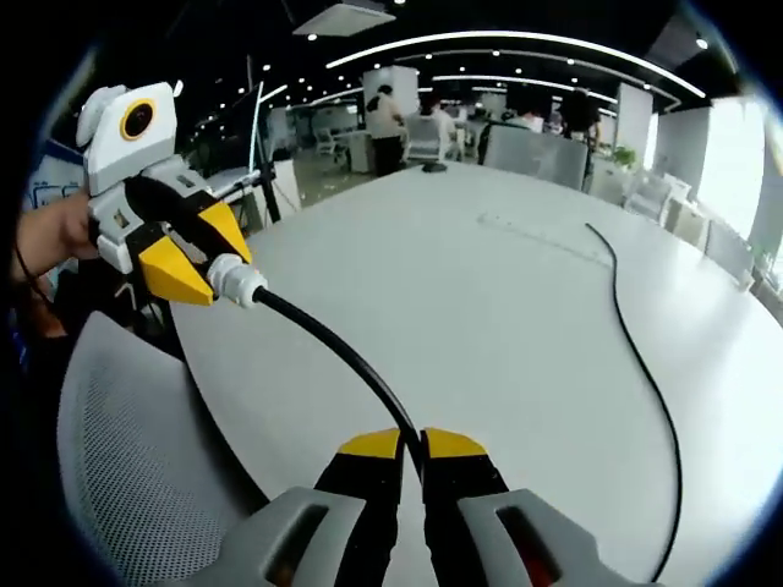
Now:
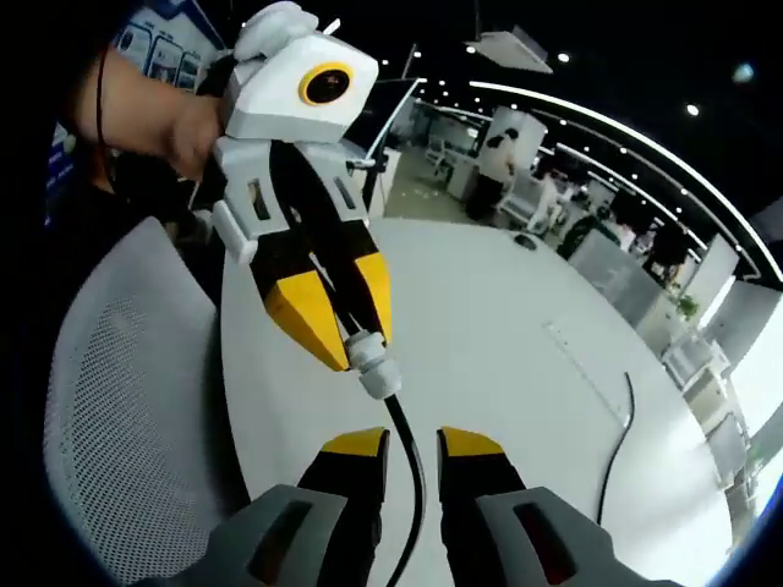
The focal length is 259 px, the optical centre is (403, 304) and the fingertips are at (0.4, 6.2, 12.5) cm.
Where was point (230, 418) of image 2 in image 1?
[230, 445]
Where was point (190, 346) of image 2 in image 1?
[174, 404]
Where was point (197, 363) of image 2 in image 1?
[187, 414]
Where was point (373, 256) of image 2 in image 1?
[214, 206]
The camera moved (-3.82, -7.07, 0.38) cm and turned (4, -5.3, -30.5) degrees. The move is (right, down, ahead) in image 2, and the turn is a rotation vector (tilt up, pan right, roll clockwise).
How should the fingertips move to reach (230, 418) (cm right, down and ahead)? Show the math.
Same point in image 1: (230, 445)
Lens distortion: too large to triangulate
Depth ≈ 20.1 cm
Right of the camera ≈ -17.5 cm
Down from the camera ≈ 11.6 cm
Offset = (right, down, depth) - fingertips = (-17.5, 11.6, 20.1) - (0.4, 6.2, 12.5) = (-17.9, 5.4, 7.6) cm
Would closing now pinch that exact spot? no
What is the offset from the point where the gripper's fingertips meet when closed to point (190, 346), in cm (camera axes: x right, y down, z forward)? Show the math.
Same point in image 1: (174, 404)
Lens distortion: too large to triangulate
Depth ≈ 21.8 cm
Right of the camera ≈ -24.2 cm
Down from the camera ≈ 4.8 cm
Offset = (right, down, depth) - fingertips = (-24.2, 4.8, 21.8) - (0.4, 6.2, 12.5) = (-24.6, -1.4, 9.3) cm
Would closing now pinch that exact spot? no
